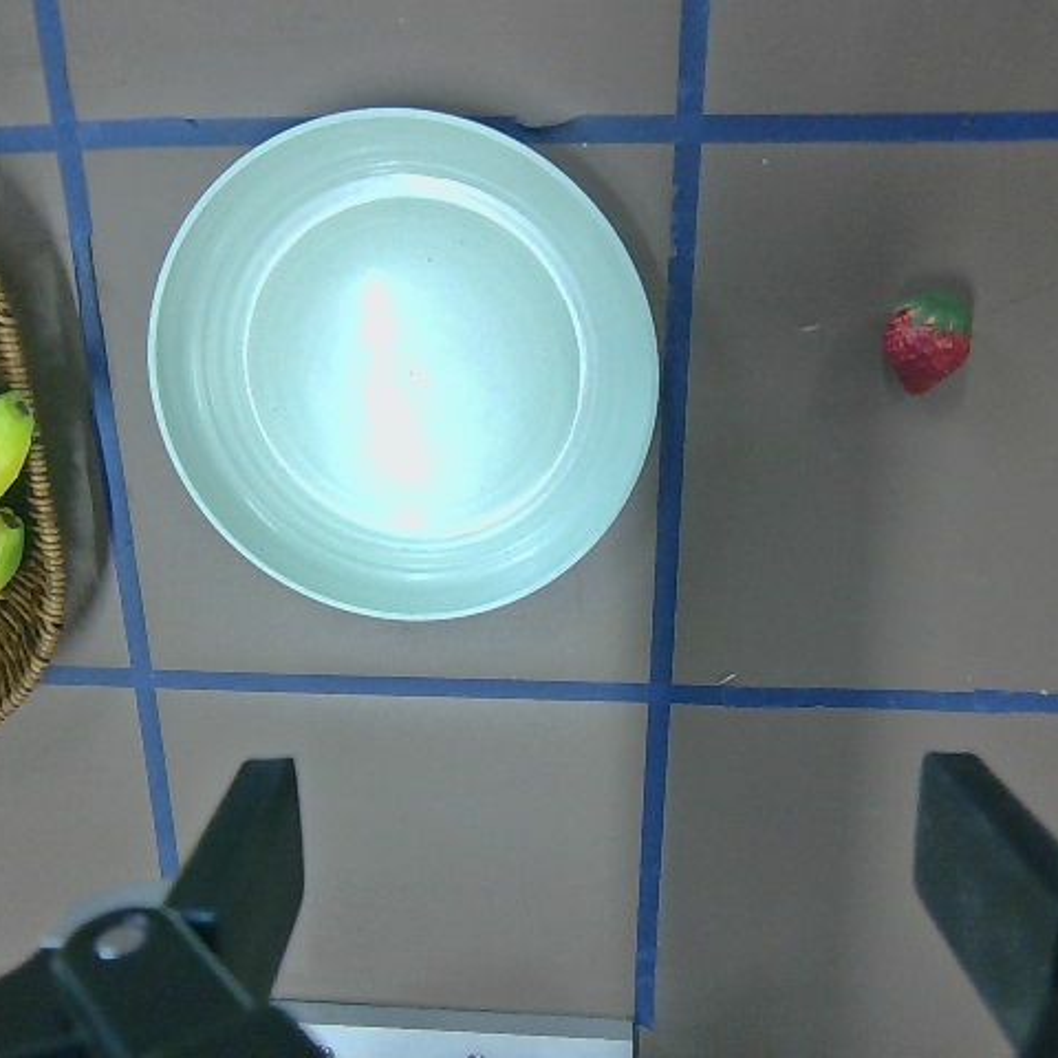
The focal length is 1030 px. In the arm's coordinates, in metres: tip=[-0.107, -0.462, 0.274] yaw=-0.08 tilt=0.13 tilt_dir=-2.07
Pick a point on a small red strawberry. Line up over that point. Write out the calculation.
Small red strawberry: pixel (929, 329)
Where the gripper would land: (611, 412)
Error right in the image ≈ 0.116 m
Error up in the image ≈ 0.031 m
Image right, in the arm's axes = (cos(yaw), sin(yaw)) = (cos(-0.08), sin(-0.08)) = (0.997, -0.080)
Image up, in the arm's axes = (-sin(yaw), cos(yaw)) = (0.080, 0.997)
Move = error right · image right + error up · image up = 0.116 · (0.997, -0.080) + 0.031 · (0.080, 0.997) = (0.118, 0.022) m
Target = tip + move = (-0.107, -0.462) + (0.118, 0.022) = (0.011, -0.440) m
Length of the move = √(0.118² + 0.022²) = 0.120 m
Lined up before the move (within 0.02 m)? 0.120 ≥ 0.02, so no
